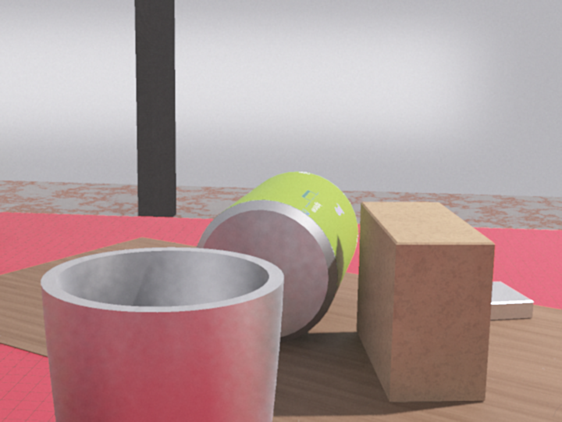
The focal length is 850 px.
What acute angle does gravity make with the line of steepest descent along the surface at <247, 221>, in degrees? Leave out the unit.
0
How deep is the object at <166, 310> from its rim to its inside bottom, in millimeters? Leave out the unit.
69
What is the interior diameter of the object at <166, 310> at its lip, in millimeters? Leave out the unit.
72
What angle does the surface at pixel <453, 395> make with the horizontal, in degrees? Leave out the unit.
90
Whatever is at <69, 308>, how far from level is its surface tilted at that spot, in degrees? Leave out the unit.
88
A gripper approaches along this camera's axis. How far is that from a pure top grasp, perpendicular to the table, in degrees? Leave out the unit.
79
